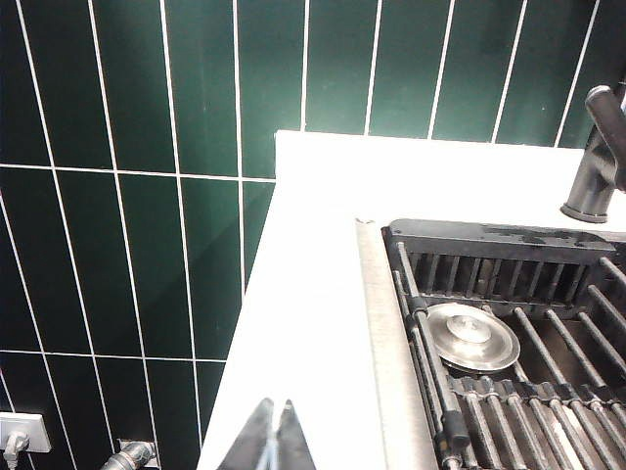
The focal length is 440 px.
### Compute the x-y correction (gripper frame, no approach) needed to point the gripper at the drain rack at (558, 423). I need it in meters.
It's 0.180 meters right and 0.198 meters down in the gripper's frame.

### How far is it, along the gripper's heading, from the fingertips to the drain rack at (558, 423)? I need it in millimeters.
156 millimeters from the fingertips.

